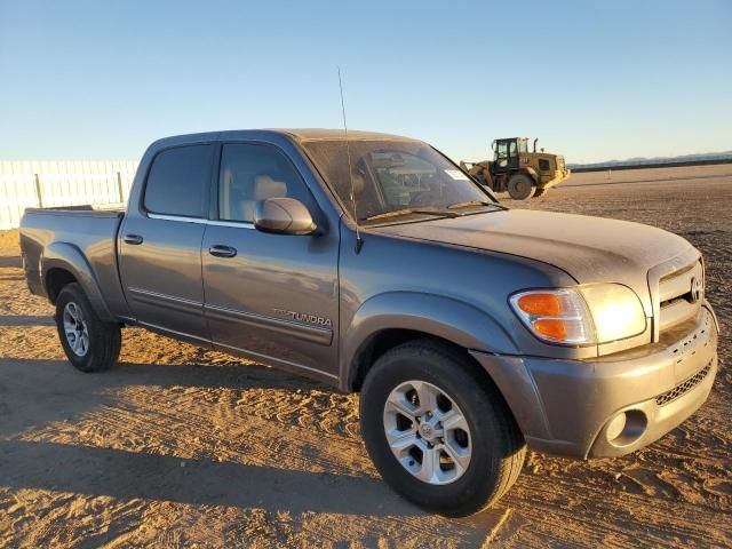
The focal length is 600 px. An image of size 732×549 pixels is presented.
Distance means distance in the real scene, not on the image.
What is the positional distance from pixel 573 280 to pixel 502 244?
43cm

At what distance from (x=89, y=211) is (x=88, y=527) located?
3.03m

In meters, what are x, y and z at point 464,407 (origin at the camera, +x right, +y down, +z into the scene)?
(0.43, 0.58, 2.64)

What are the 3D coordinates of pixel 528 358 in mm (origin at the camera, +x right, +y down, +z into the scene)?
(664, 342, 2457)

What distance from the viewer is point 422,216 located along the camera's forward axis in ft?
11.5

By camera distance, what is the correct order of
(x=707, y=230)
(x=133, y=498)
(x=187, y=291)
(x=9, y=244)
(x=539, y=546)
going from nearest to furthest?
(x=539, y=546) → (x=133, y=498) → (x=187, y=291) → (x=707, y=230) → (x=9, y=244)

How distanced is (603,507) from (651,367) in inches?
34.3

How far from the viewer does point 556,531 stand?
9.04 ft

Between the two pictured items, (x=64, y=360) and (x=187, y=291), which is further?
(x=64, y=360)

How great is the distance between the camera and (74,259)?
5.00m

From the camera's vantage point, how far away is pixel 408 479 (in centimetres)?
295

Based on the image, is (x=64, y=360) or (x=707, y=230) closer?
(x=64, y=360)

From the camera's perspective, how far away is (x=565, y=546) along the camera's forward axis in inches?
104

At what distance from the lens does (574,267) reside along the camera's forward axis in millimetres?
2543

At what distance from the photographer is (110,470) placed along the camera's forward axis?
346cm

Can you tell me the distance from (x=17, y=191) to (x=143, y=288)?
701 inches

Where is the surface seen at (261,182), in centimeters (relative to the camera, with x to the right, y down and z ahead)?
(-65, -57, 376)

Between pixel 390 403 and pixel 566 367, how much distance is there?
36.0 inches

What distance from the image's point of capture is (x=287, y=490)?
126 inches

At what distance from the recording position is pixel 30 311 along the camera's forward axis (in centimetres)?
776

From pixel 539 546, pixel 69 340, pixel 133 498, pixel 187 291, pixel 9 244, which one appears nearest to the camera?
pixel 539 546

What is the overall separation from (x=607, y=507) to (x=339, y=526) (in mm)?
1304

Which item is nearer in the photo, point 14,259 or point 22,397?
point 22,397
